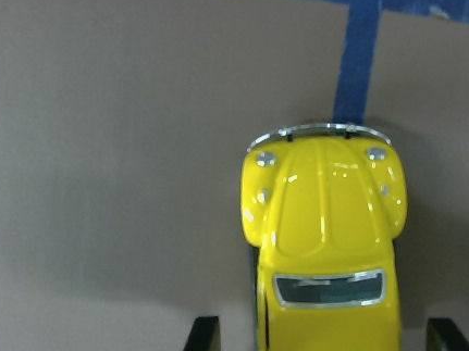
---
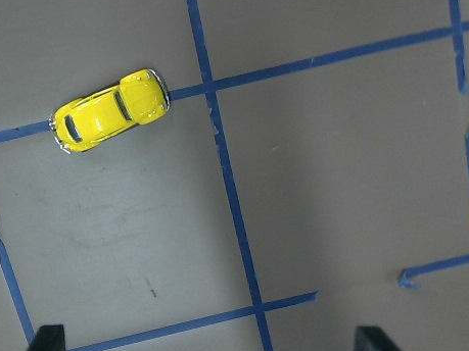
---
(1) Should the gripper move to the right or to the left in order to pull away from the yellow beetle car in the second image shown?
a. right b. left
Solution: a
